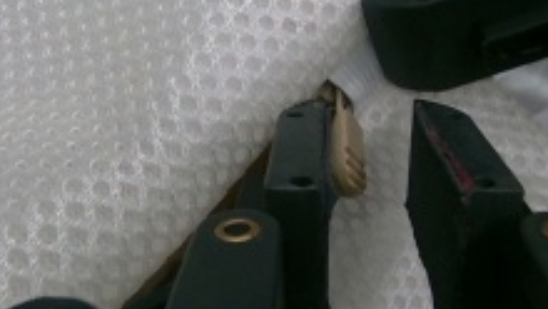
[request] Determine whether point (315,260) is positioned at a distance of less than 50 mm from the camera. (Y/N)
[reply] N.
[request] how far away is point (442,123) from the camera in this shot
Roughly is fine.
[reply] 90 mm.
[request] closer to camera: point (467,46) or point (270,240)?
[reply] That's point (270,240).
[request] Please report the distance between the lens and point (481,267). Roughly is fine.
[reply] Somewhere near 71 mm.
